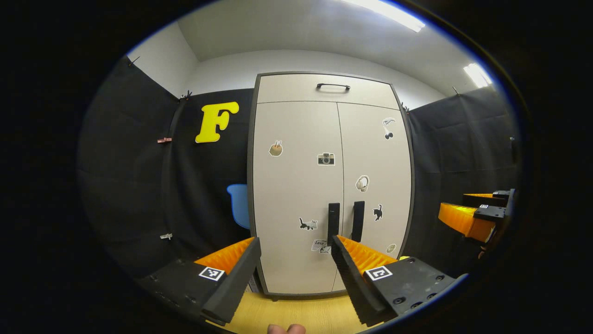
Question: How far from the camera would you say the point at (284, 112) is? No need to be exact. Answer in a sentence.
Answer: The distance between the lens and the point at (284, 112) is 0.43m.

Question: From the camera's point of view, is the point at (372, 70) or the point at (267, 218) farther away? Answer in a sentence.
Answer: When the point at (267, 218) and the point at (372, 70) are compared by camera distance, the farther is the point at (372, 70).

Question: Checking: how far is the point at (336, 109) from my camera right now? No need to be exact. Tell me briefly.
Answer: The camera is separated from the point at (336, 109) by 0.43m.

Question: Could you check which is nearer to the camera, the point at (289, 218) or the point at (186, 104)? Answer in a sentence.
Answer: Of the point at (289, 218) and the point at (186, 104), the camera is closer to the point at (289, 218).

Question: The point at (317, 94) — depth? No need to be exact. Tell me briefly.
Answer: The point at (317, 94) lies at roughly 0.43m from the camera.

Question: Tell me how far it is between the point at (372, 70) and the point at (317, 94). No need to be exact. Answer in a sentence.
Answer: The estimated distance from the point at (317, 94) to the point at (372, 70) is 1.38m.

